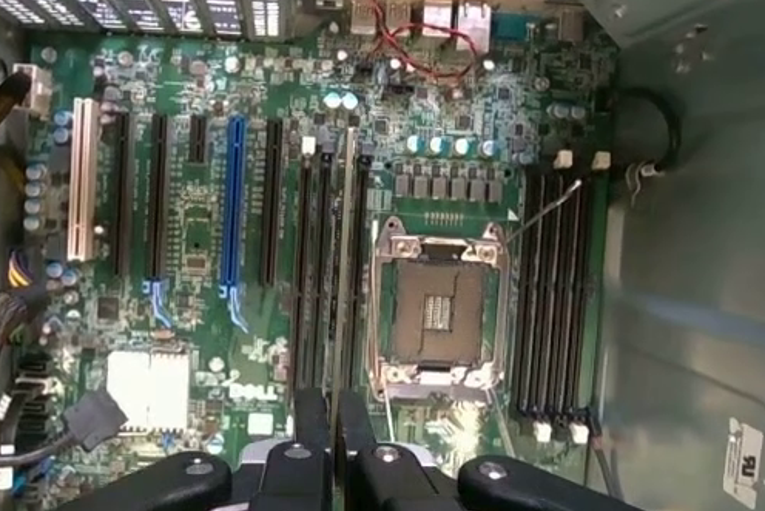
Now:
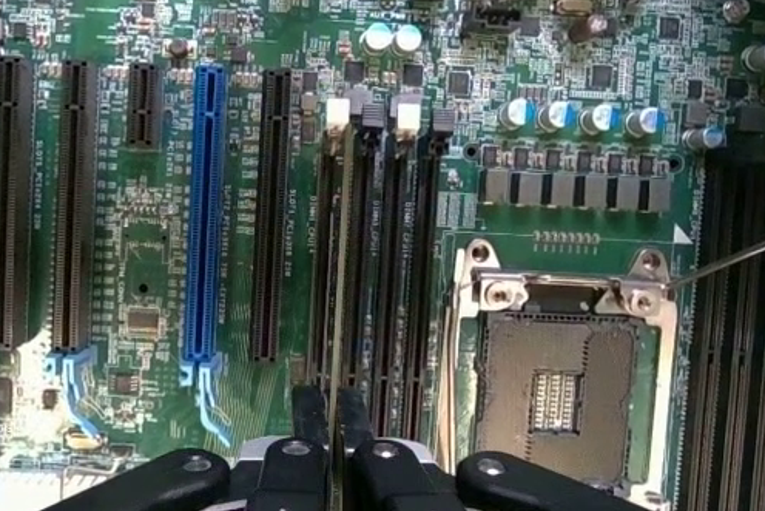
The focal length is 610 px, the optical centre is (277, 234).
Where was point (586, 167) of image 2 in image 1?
[455, 175]
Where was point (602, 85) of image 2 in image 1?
[464, 127]
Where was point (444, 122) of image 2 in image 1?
[369, 149]
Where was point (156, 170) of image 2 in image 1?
[205, 176]
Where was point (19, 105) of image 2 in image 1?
[128, 139]
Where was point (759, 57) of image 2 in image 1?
[556, 111]
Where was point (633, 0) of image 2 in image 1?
[482, 78]
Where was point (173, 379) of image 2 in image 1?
[214, 298]
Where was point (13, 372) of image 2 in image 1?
[120, 294]
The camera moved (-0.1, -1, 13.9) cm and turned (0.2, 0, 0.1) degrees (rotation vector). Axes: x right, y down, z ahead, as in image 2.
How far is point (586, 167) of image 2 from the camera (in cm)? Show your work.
Same point in image 1: (455, 175)
Lens distortion: small
Without the rotation = (455, 175) rotated by (-0.2, 0, -0.1) degrees = (455, 177)
Shift in x = 455 - 586 = -131 px
Pixels from centre = 455 - 277 = 178 px
Depth = (focal length * move right - pixels from centre * move ahead) / shift = (610 * (-0.1) - 178 * 13.9) / (-131) = (-61 - 2474.2) / (-131) = -2535.2 / (-131) = 19.4 cm
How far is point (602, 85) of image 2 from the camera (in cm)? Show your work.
Same point in image 1: (464, 127)
Lens distortion: small
Without the rotation = (464, 127) rotated by (-0.2, 0, -0.1) degrees = (464, 129)
Shift in x = 464 - 602 = -138 px
Pixels from centre = 464 - 277 = 187 px
Depth = (focal length * move right - pixels from centre * move ahead) / shift = (610 * (-0.1) - 187 * 13.9) / (-138) = (-61 - 2599.3) / (-138) = -2660.3 / (-138) = 19.3 cm
